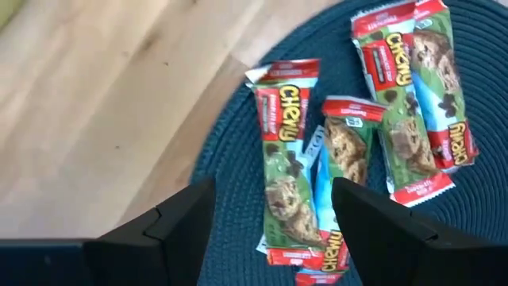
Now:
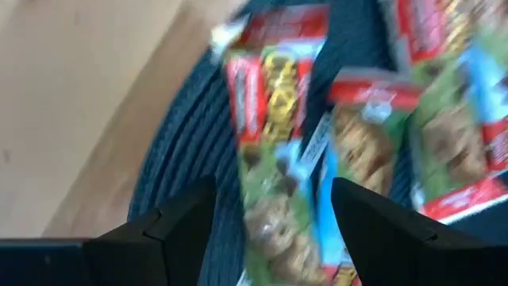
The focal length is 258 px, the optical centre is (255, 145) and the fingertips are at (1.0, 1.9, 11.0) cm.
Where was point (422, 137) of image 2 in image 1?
[387, 141]
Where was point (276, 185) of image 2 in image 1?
[287, 170]
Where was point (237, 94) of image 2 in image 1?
[262, 112]
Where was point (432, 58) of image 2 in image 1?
[389, 89]
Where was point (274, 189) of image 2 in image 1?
[285, 173]
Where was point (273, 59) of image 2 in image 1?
[284, 90]
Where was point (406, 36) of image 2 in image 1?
[371, 74]
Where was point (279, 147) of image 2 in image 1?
[289, 145]
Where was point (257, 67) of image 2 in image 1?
[275, 95]
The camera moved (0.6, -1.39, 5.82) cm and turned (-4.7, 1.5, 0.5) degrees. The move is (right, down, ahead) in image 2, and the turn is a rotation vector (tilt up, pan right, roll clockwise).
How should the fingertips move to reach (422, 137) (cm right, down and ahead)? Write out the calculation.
In image 1: (387, 141)
Lens distortion: small
Without the rotation = (387, 141) rotated by (4.7, -1.5, -0.5) degrees = (379, 119)
Parallax in x = 379 − 422 = -43 px
Pixels from centre = 379 − 255 = 124 px
Depth = (focal length × move right − pixels from centre × move ahead) ÷ parallax = (258 × 0.6 − 124 × 5.82) ÷ (-43) = (154.8 − 721.68) ÷ (-43) = -566.88 ÷ (-43) = 13.2 cm
Right of the camera = (x − centre x) × depth ÷ focal length = (422 − 255) × 13.2 ÷ 258 = 8.5 cm
Down from the camera = (y − centre y) × depth ÷ focal length = (137 − 145) × 13.2 ÷ 258 = -0.4 cm
Offset = (right, down, depth) − fingertips = (8.5, -0.4, 13.2) − (1.0, 1.9, 11.0) = (7.5, -2.3, 2.2) cm
Would the fingertips close on that exact spot? no
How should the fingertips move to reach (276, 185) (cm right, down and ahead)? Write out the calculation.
In image 1: (287, 170)
Lens distortion: small
Without the rotation = (287, 170) rotated by (4.7, -1.5, -0.5) degrees = (280, 148)
Parallax in y = 148 − 185 = -37 px
Pixels from centre = 148 − 145 = 3 px
Depth = (focal length × move down − pixels from centre × move ahead) ÷ parallax = (258 × (-1.39) − 3 × 5.82) ÷ (-37) = (-358.62 − 17.46) ÷ (-37) = -376.08 ÷ (-37) = 10.2 cm
Right of the camera = (x − centre x) × depth ÷ focal length = (276 − 255) × 10.2 ÷ 258 = 0.8 cm
Down from the camera = (y − centre y) × depth ÷ focal length = (185 − 145) × 10.2 ÷ 258 = 1.6 cm
Offset = (right, down, depth) − fingertips = (0.8, 1.6, 10.2) − (1.0, 1.9, 11.0) = (-0.2, -0.3, -0.8) cm
Would the fingertips close on that exact spot? yes
